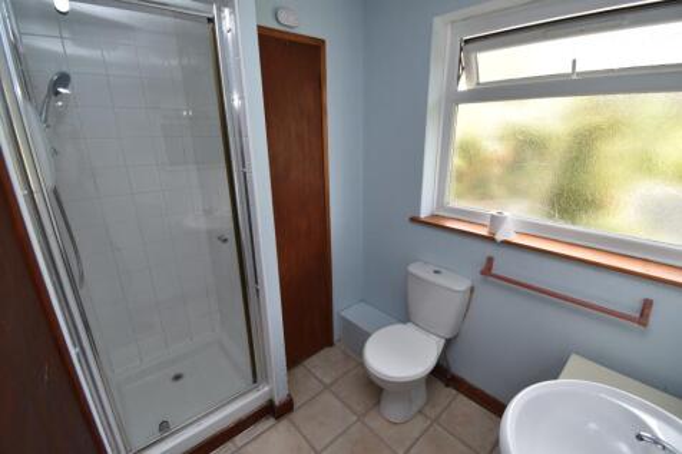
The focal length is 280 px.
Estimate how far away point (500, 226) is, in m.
1.407
